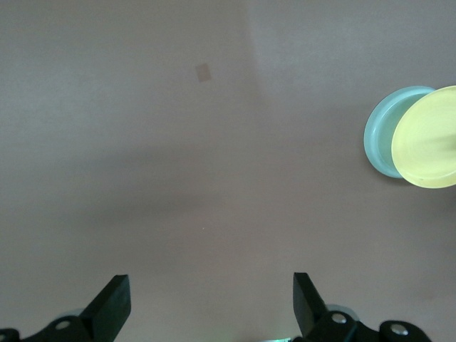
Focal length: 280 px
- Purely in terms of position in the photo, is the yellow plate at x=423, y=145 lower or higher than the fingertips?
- The yellow plate at x=423, y=145 is higher in the photo.
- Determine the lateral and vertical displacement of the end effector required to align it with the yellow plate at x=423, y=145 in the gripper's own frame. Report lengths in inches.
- Approximately 12.4 inches to the right and 3.3 inches up.
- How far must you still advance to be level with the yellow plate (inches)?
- 10.9 inches along the approach axis.
